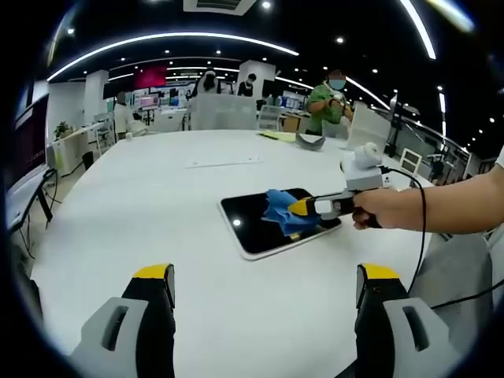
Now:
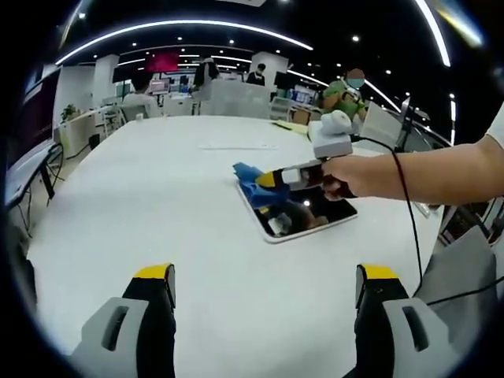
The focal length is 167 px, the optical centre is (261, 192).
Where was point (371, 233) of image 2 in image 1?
[361, 240]
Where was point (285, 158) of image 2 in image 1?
[273, 170]
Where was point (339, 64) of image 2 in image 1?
[325, 68]
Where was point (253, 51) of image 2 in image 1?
[240, 60]
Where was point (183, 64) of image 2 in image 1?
[171, 77]
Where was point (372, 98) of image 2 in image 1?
[360, 99]
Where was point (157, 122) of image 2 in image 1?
[147, 140]
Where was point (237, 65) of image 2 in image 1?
[225, 75]
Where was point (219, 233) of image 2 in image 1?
[208, 252]
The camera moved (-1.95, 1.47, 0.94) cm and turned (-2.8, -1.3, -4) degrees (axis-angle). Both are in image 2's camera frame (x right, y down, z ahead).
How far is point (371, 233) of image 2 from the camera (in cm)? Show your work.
Match in image 1: (361, 240)
Lens distortion: too large to triangulate
Depth ≈ 28.3 cm
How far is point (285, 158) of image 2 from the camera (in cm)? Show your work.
Match in image 1: (273, 170)
Lens distortion: small
Corrected for the turn = (273, 170) rotated by (2.8, 1.3, 4) degrees = (279, 163)
Shift in x = 279 - 285 = -6 px, too small to triangulate
Depth ≈ 51.4 cm
